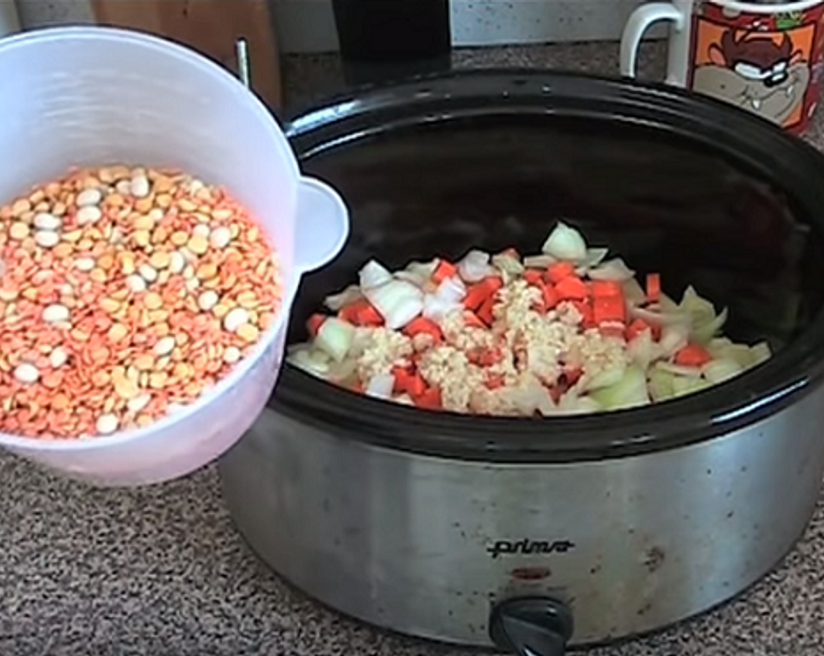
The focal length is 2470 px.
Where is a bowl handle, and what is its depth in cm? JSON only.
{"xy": [319, 224], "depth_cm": 105.6}
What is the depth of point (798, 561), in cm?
121.2
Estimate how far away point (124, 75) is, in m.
1.060
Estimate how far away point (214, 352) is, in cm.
101.2
